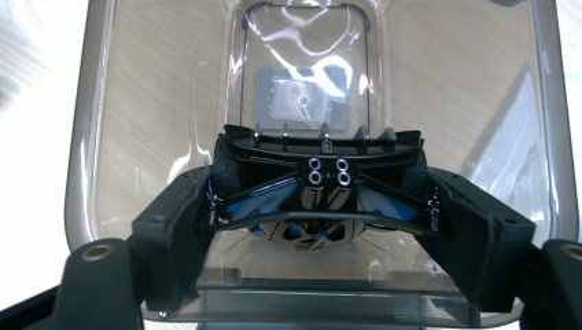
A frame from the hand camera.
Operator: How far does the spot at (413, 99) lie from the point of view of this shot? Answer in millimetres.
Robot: 236 millimetres
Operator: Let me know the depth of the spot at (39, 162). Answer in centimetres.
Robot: 23 centimetres
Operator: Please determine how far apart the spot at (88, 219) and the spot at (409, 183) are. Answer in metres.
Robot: 0.23 metres
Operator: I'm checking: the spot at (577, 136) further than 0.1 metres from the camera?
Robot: yep
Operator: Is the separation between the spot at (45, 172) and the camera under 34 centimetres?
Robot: yep
